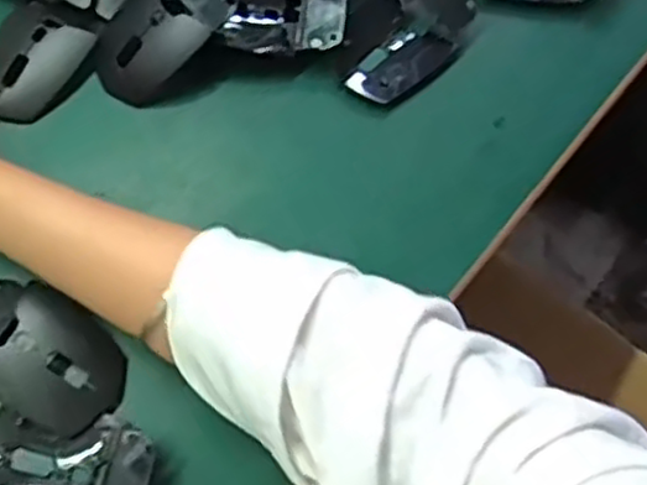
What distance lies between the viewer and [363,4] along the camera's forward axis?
17.45 inches

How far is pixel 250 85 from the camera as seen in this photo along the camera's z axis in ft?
1.434

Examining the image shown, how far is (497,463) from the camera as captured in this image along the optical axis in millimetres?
291

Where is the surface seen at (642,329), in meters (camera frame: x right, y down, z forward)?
(0.320, 0.086, 0.894)

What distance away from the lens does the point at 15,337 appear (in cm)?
36.8

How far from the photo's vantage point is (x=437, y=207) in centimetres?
43.6

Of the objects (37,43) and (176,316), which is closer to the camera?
(176,316)

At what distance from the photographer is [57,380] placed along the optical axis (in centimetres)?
37.2

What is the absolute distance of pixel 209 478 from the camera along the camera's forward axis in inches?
14.91

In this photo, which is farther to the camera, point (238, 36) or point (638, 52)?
point (638, 52)

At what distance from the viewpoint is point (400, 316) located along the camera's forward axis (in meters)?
0.338

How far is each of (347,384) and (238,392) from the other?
1.74 inches

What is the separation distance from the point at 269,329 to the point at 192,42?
17.1cm

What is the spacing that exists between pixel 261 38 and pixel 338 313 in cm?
17.0

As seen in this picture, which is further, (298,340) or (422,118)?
(422,118)

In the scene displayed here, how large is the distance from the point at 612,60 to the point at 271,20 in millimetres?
193

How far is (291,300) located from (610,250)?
659 millimetres

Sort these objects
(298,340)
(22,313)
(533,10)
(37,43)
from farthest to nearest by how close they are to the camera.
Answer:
(533,10), (37,43), (22,313), (298,340)

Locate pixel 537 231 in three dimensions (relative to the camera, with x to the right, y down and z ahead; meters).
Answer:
(0.220, -0.013, 0.895)

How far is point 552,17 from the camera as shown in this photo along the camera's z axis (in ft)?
1.514

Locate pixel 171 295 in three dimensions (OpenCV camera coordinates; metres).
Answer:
(-0.062, 0.021, 0.332)

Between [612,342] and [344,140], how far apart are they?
1.402 ft

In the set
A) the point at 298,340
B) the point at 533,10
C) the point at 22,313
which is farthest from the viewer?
the point at 533,10
